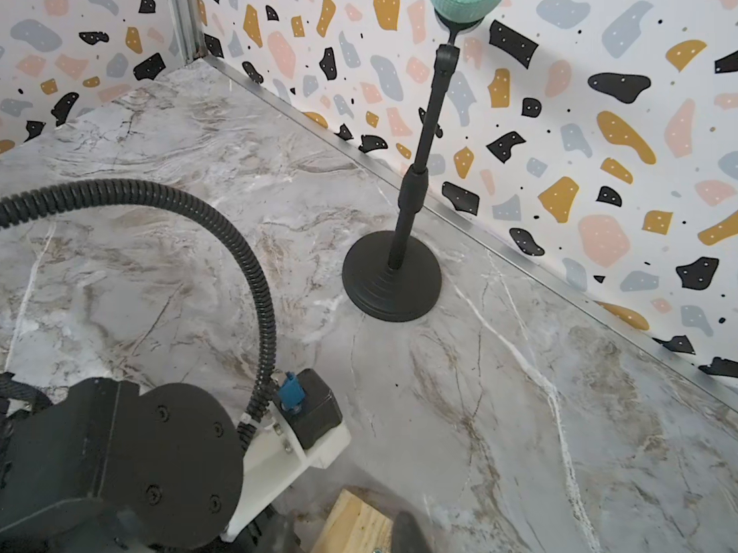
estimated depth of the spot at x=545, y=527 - 15.7 in
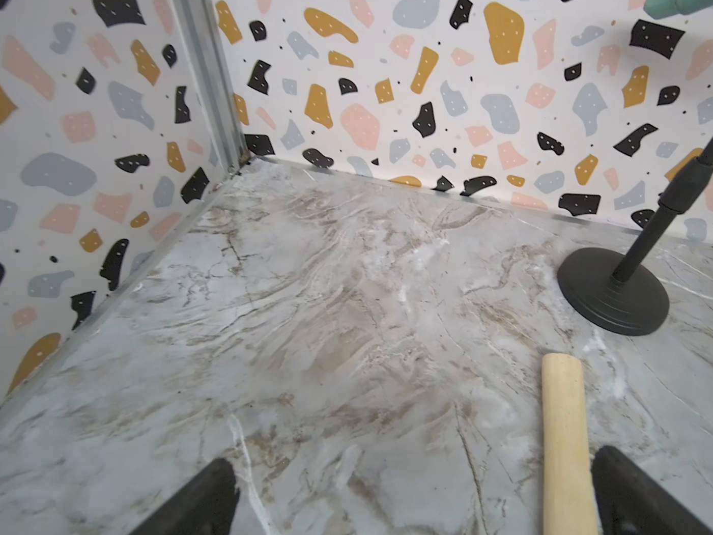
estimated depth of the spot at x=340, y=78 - 17.4 in
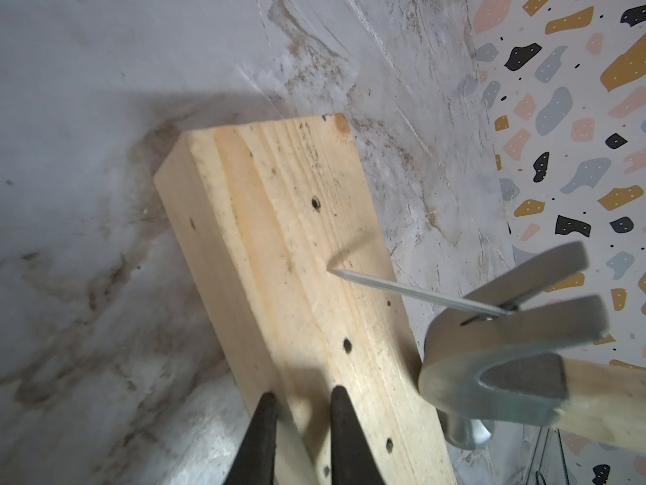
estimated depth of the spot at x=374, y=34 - 9.3 in
